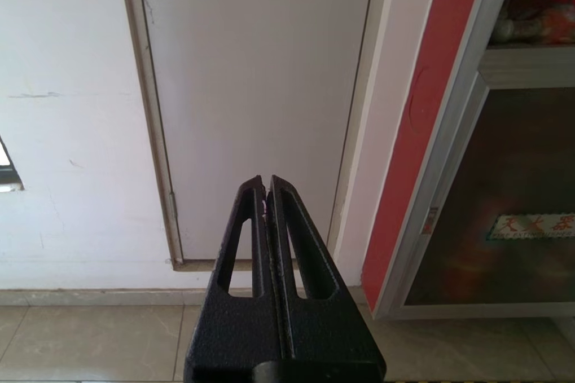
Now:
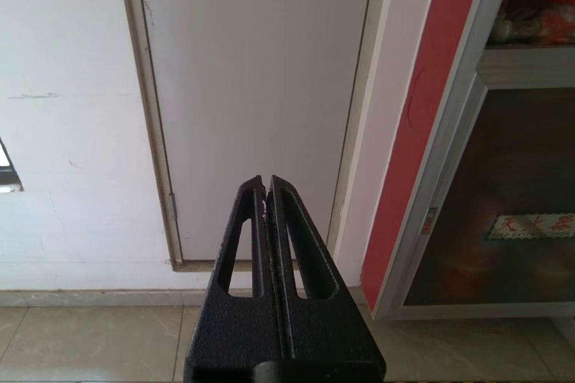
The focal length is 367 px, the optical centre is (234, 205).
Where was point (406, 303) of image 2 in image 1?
[407, 302]
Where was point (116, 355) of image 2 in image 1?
[116, 354]
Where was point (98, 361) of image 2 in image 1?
[98, 361]
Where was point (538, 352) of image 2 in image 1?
[538, 352]
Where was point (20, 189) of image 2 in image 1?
[21, 188]
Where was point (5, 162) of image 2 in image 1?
[6, 161]
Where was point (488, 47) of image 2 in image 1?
[490, 46]
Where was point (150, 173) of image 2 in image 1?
[150, 172]
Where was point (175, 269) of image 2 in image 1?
[175, 268]
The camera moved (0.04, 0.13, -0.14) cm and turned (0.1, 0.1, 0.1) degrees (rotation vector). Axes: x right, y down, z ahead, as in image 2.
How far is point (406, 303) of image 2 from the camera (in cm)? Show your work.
In image 1: (407, 302)
Lens distortion: small
Without the rotation = (407, 302) rotated by (-0.1, -0.1, -0.1) degrees = (406, 302)
Disparity in y = 302 − 303 = -1 px, too small to triangulate
Depth ≈ 113.2 cm
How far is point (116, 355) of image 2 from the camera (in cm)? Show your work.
In image 1: (116, 354)
Lens distortion: small
Without the rotation = (116, 354) rotated by (-0.1, -0.1, -0.1) degrees = (115, 355)
Disparity in x = 115 − 116 = -1 px, too small to triangulate
Depth ≈ 129.2 cm
